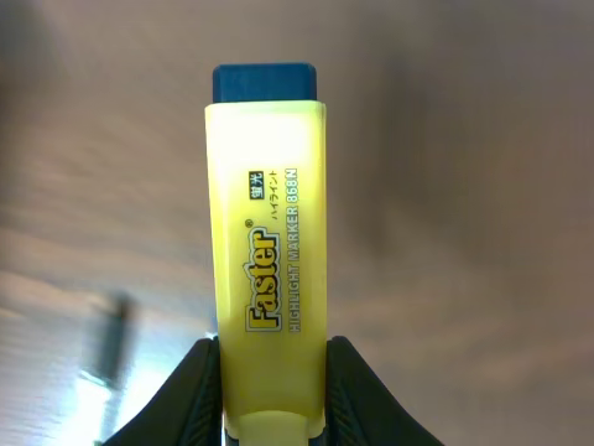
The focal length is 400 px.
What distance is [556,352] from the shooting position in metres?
0.24

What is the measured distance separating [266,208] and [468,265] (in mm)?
193

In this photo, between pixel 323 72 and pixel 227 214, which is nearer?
pixel 227 214

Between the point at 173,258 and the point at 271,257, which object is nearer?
the point at 271,257

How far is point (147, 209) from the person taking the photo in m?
0.23

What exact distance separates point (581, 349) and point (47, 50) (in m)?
0.37

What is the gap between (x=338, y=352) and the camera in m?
0.09

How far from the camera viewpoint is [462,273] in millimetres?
238

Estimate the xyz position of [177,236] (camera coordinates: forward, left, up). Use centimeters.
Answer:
(23.3, 7.1, -0.8)

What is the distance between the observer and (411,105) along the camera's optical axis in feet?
0.81

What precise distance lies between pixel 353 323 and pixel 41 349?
0.595 ft

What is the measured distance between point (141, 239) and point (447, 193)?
18.3cm

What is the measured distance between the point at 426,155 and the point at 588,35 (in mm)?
127

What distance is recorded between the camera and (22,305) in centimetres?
22.6

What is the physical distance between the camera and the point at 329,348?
0.09 meters

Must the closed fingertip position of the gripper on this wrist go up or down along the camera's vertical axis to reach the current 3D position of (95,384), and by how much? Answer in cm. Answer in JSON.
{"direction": "down", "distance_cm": 5.8}

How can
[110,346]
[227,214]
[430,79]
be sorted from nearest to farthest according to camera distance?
1. [227,214]
2. [110,346]
3. [430,79]

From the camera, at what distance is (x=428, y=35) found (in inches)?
9.86

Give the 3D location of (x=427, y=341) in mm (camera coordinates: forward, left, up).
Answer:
(233, -74, -68)

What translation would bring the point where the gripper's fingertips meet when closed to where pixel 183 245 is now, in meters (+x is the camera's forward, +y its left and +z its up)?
(0.138, 0.061, 0.021)

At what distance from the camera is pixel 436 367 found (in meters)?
0.23

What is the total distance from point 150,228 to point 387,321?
0.15m

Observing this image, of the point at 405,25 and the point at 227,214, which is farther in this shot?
the point at 405,25

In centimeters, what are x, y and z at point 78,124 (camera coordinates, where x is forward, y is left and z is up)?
(23.7, 13.4, 6.0)

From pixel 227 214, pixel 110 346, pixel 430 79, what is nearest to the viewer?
pixel 227 214

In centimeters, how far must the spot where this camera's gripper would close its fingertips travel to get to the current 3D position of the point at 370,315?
14.8

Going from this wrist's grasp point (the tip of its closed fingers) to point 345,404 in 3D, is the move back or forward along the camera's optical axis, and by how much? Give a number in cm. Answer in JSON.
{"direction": "back", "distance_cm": 2.5}
